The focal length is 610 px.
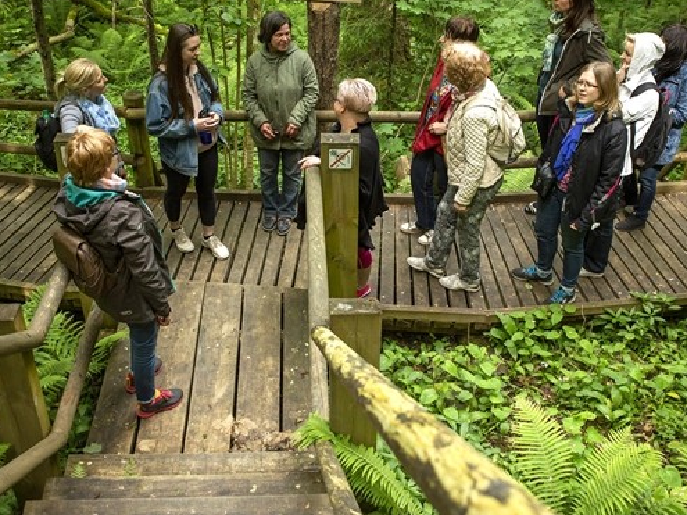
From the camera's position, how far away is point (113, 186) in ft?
9.47

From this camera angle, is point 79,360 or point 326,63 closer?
point 79,360

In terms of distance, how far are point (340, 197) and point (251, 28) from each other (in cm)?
329

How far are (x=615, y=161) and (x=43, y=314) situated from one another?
145 inches

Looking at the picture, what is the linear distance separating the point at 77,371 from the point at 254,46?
14.8 feet

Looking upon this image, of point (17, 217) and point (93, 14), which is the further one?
point (93, 14)

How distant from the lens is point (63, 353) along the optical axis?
4184mm

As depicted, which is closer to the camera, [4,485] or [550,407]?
[4,485]

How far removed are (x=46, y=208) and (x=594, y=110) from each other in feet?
18.4

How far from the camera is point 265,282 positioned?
529 cm

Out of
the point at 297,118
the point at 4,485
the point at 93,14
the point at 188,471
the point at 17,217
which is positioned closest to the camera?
the point at 4,485

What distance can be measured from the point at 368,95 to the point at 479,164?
0.99 meters

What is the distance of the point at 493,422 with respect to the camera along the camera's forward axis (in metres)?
4.26

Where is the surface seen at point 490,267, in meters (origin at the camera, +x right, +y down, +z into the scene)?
(1.35, 0.09, 5.66)

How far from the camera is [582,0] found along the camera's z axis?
487 centimetres

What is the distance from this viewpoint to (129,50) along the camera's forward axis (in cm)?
1079

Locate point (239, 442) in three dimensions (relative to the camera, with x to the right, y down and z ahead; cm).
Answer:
(-60, 106, 352)

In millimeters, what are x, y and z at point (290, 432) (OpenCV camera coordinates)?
(-309, 1015, 3570)

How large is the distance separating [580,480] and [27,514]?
2.74m

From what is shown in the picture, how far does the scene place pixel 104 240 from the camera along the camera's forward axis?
2.90 meters

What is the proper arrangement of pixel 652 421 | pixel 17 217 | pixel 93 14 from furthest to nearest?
pixel 93 14 > pixel 17 217 > pixel 652 421

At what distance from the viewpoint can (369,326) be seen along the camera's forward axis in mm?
2312

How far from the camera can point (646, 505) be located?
3.26 meters
